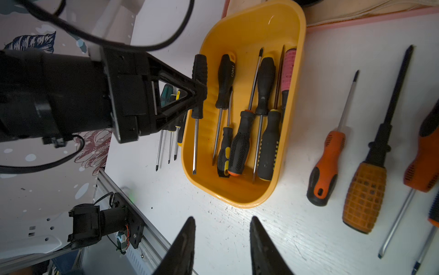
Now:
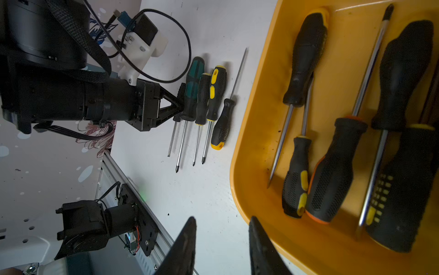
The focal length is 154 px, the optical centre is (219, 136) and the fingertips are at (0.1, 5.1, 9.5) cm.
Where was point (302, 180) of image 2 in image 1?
[226, 152]
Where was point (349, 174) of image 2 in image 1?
[246, 143]
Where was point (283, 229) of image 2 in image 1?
[221, 186]
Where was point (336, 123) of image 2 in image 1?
[240, 114]
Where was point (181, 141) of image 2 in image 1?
[159, 146]
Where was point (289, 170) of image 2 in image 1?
[220, 149]
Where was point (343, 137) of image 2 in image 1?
[243, 122]
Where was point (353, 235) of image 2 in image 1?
[252, 180]
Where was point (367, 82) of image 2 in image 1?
[254, 90]
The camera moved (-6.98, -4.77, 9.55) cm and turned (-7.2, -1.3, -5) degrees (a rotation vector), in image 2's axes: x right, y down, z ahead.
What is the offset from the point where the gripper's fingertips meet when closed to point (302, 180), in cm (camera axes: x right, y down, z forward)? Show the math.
Same point in image 1: (226, 152)
Lens distortion: small
Without the rotation = (226, 152) rotated by (7.2, 1.3, 5) degrees = (229, 133)
Shift in x = 229 − 302 = -73 px
Pixels from centre = 229 − 219 = 10 px
Depth = (focal length × move right − pixels from centre × move ahead) ÷ shift = (154 × (-6.98) − 10 × 9.55) ÷ (-73) = (-1074.92 − 95.5) ÷ (-73) = -1170.42 ÷ (-73) = 16.0 cm
Right of the camera ≈ 8.6 cm
Down from the camera ≈ 4.3 cm
From the fingertips = (right, down, depth) − fingertips = (8.6, 4.3, 16.0) − (0.1, 5.1, 9.5) = (8.5, -0.8, 6.5) cm
Between the fingers? no
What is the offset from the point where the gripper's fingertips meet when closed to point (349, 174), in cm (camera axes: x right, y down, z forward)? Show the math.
Same point in image 1: (246, 143)
Lens distortion: small
Without the rotation = (246, 143) rotated by (7.2, 1.3, 5) degrees = (250, 126)
Shift in x = 250 − 349 = -99 px
Pixels from centre = 250 − 219 = 31 px
Depth = (focal length × move right − pixels from centre × move ahead) ÷ shift = (154 × (-6.98) − 31 × 9.55) ÷ (-99) = (-1074.92 − 296.05) ÷ (-99) = -1370.97 ÷ (-99) = 13.8 cm
Right of the camera ≈ 11.6 cm
Down from the camera ≈ 3.2 cm
From the fingertips = (right, down, depth) − fingertips = (11.6, 3.2, 13.8) − (0.1, 5.1, 9.5) = (11.5, -1.9, 4.3) cm
Between the fingers? no
